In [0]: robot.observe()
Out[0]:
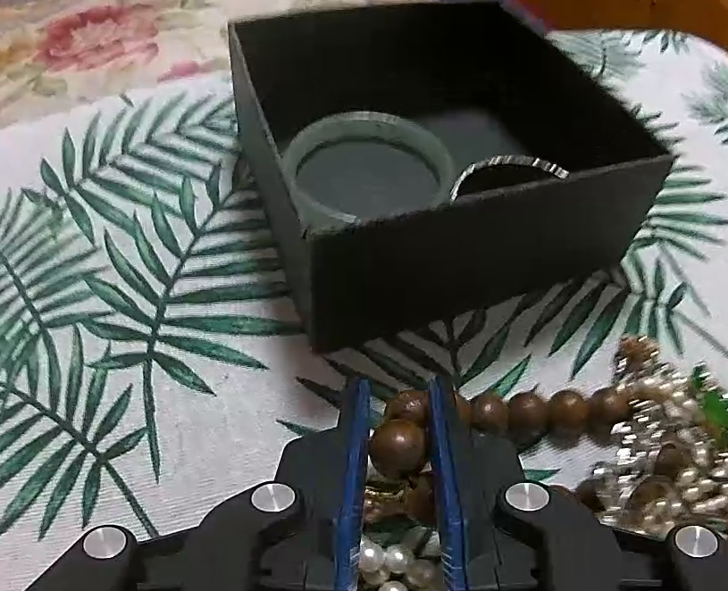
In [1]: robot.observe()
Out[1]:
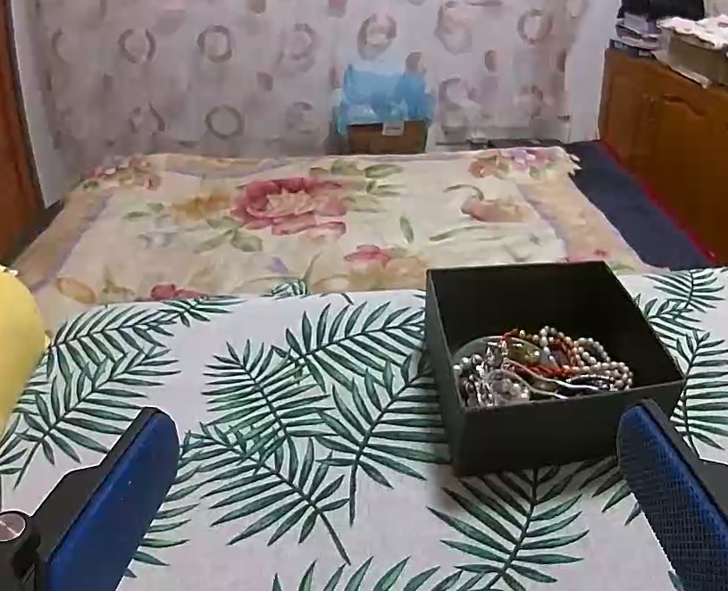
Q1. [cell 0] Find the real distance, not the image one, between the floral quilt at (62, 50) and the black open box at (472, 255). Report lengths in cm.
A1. 104.3

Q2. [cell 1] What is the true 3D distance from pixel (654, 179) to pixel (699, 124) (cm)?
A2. 35.7

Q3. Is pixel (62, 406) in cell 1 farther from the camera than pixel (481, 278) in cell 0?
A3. Yes.

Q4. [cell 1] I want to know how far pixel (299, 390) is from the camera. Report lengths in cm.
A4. 34.7

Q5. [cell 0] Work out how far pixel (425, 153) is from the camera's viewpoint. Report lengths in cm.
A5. 22.9

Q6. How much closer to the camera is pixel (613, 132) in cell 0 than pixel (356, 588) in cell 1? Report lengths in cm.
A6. 5.2

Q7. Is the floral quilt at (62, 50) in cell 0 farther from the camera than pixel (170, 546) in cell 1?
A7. Yes.

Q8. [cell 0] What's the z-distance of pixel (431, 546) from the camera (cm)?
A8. 13.5

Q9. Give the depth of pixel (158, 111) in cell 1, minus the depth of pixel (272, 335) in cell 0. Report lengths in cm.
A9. 183.5

